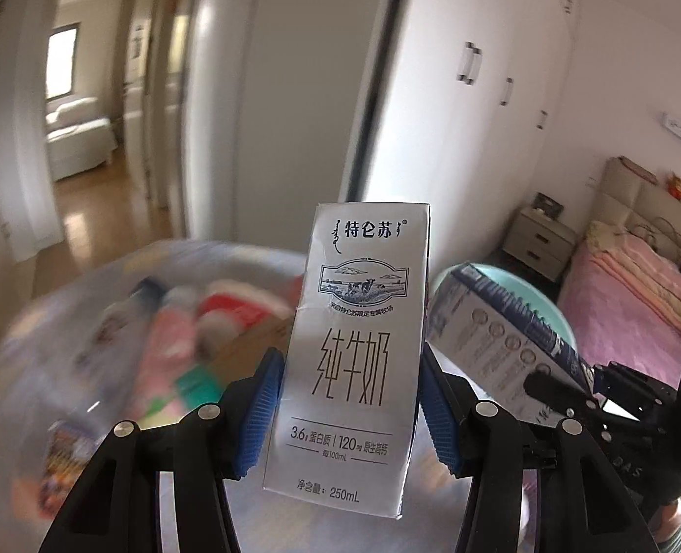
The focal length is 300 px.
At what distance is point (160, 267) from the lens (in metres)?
0.324

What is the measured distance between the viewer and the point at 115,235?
1.614 m

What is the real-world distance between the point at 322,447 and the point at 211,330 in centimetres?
18.2

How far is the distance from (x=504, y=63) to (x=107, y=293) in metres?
1.267

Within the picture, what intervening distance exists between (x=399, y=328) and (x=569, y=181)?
97.62 inches

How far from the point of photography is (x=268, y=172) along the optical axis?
0.862m

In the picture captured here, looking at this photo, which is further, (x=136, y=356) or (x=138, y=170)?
(x=138, y=170)

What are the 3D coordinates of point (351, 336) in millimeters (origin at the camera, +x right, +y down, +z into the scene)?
(4, 22, 110)

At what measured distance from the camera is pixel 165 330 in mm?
217

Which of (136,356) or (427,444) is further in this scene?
(427,444)

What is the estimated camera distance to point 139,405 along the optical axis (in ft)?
0.516

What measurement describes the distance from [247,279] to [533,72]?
1.562 meters

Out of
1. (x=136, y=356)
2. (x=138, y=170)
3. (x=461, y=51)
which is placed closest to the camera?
(x=136, y=356)

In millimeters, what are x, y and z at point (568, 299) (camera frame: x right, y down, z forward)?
(1021, 102, 1071)

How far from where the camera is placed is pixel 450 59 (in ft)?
1.878

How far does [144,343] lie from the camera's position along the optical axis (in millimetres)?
207

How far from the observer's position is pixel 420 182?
0.799 m

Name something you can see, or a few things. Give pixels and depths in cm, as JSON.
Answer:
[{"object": "upright milk carton", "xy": [352, 354], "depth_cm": 10.7}]
